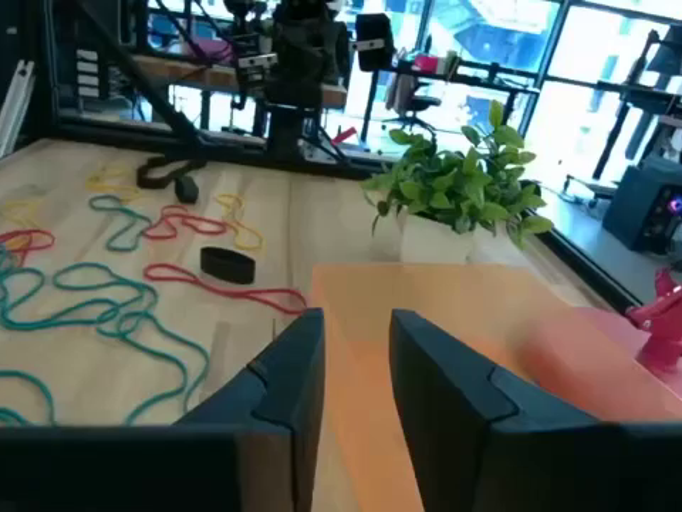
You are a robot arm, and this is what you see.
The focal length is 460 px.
In camera coordinates, the surface at column 54, row 215 has a depth of 46.1 cm.
From the viewpoint of this photo, the surface at column 77, row 216 is 46.7 cm away.
The direct distance between the surface at column 242, row 179 and the surface at column 438, row 103 works out to 381.7 cm.
From where the picture was taken, the surface at column 267, row 219 is about 54.6 cm away.
Behind the surface at column 257, row 70, at a greater camera distance, sits the surface at column 438, row 103, by 360.4 cm.
The range from the camera to the surface at column 330, row 34 is 51.8 cm.
